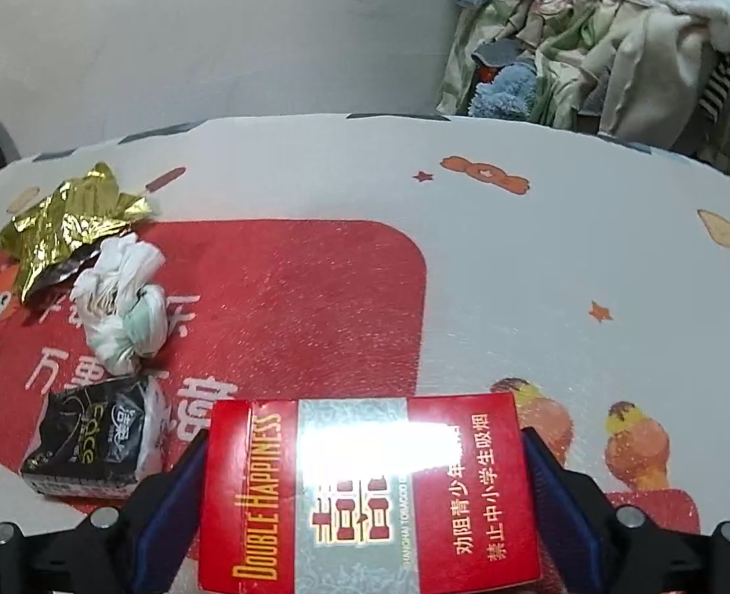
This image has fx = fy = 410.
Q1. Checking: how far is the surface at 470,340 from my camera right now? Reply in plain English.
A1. The camera sees the surface at 470,340 at a depth of 0.161 meters.

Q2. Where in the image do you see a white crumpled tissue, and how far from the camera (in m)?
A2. 125,308, 0.147 meters

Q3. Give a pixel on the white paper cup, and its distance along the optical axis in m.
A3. No white paper cup in view, so I can't say.

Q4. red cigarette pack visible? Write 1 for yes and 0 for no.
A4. 1

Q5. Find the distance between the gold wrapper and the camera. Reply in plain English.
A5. The distance between the lens and the gold wrapper is 0.209 meters.

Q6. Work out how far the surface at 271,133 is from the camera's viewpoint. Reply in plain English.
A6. The camera sees the surface at 271,133 at a depth of 0.316 meters.

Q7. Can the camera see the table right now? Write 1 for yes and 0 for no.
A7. 1

